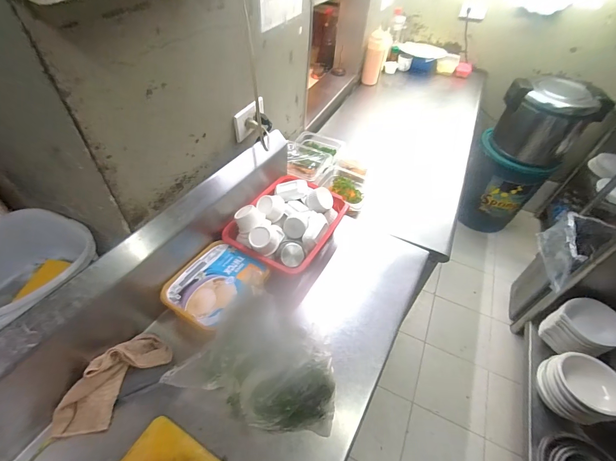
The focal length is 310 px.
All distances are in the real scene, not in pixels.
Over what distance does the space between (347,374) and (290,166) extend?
656 mm

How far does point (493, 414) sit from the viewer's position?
1.233 meters

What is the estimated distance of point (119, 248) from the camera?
0.549 m

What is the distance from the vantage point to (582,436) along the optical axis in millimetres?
1054

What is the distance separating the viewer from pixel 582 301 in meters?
1.187

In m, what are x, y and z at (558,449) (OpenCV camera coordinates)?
(0.792, 0.692, 0.990)

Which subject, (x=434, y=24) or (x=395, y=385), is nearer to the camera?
(x=395, y=385)

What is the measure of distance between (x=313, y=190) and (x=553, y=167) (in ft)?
4.620

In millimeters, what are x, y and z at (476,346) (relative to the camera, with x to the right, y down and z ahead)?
(785, 539, 1461)

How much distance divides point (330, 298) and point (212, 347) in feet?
1.008

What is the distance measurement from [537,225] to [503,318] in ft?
2.642

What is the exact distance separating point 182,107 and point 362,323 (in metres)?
0.571

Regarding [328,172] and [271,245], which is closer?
[271,245]

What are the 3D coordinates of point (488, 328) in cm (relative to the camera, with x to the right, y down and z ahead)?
(87.8, 47.7, 152.4)

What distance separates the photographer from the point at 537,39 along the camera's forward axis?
157.6 centimetres

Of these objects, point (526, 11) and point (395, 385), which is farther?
point (526, 11)

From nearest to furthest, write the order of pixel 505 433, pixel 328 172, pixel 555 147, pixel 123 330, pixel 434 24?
pixel 123 330 → pixel 328 172 → pixel 505 433 → pixel 555 147 → pixel 434 24

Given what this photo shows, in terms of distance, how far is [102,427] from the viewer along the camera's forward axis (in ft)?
1.703

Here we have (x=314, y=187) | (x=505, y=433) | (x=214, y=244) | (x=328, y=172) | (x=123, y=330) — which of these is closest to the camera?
(x=123, y=330)

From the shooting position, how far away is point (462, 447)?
115.5cm

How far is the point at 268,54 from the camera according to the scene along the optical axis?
2.539ft

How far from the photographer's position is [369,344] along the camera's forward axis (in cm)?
65.6

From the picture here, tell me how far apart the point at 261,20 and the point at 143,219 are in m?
0.504
